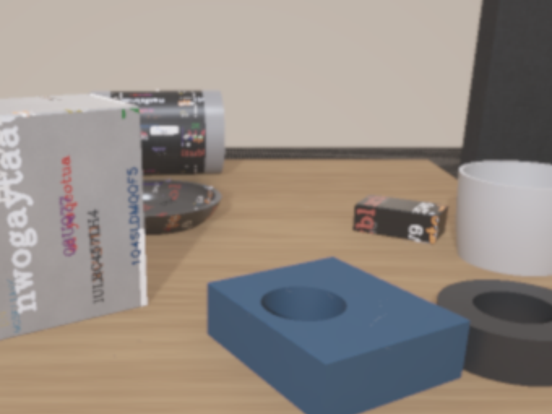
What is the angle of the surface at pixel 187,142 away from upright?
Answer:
About 3 degrees
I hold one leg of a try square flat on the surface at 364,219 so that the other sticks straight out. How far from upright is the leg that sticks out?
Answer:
About 90 degrees
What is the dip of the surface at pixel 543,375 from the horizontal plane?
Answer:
About 90 degrees
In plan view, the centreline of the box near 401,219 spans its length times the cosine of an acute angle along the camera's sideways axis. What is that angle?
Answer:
About 26 degrees
